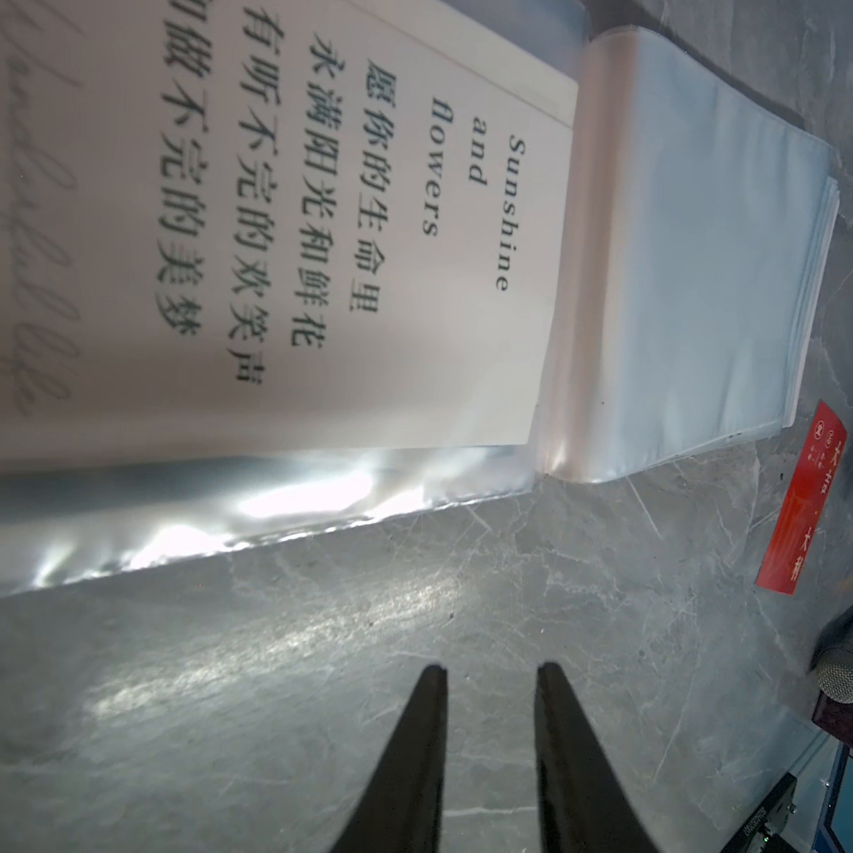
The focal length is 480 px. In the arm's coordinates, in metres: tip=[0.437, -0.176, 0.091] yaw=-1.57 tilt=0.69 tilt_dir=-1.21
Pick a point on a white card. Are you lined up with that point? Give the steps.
White card: pixel (91, 297)
Where the gripper would land, going straight down: (354, 542)
Offset right in the picture: about -0.053 m
Offset up in the picture: about 0.072 m
Picture right, in the arm's axes = (cos(yaw), sin(yaw)) = (cos(-1.57), sin(-1.57)) = (0.001, -1.000)
Picture up, in the arm's axes = (-sin(yaw), cos(yaw)) = (1.000, 0.001)
Move = offset right * picture right + offset up * picture up = -0.053 * (0.001, -1.000) + 0.072 * (1.000, 0.001) = (0.072, 0.053) m
New position = tip + move = (0.437, -0.176) + (0.072, 0.053) = (0.509, -0.123) m
Length of the move = sqrt(0.072^2 + 0.053^2) = 0.089 m
Lined up (within 0.02 m)? 0.089 >= 0.02, so no
